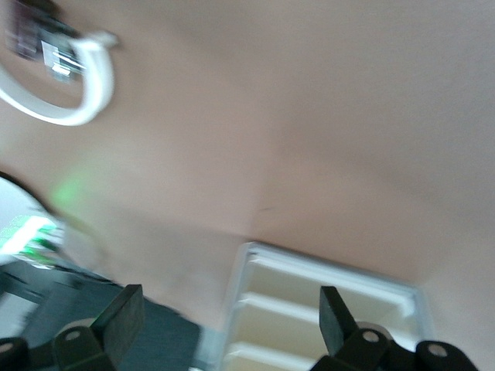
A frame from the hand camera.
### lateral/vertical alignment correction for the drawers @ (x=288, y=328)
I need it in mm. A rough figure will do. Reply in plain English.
62mm right and 148mm down, then it's aligned.

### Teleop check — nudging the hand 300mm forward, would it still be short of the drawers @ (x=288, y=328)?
No

